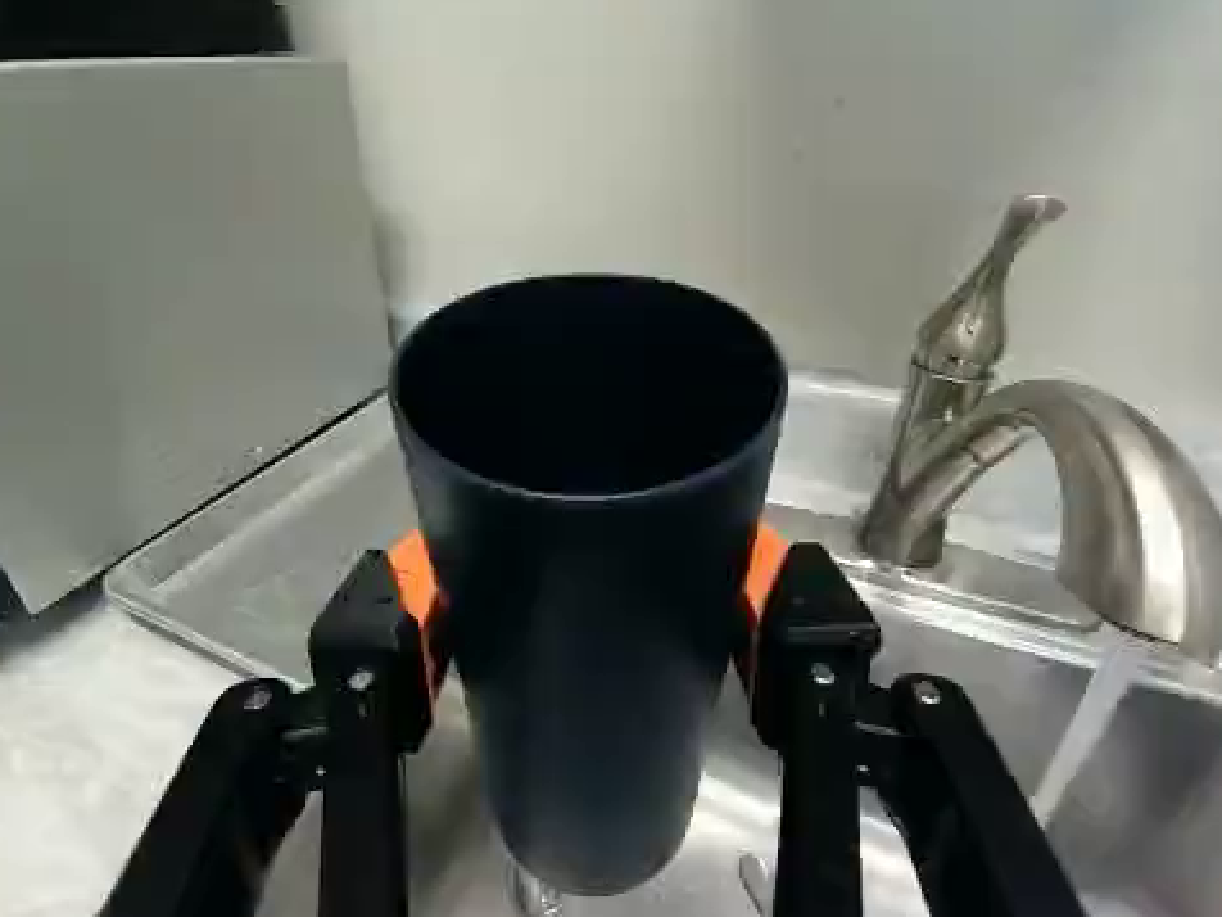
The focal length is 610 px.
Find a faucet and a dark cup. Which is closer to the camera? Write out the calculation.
Faucet: pixel (1146, 550), depth: about 19.4 cm
Dark cup: pixel (589, 417), depth: about 16.7 cm
Depths: 16.7 < 19.4
Answer: dark cup
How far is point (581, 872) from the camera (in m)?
0.17
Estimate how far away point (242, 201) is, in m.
0.43
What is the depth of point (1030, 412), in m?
0.26
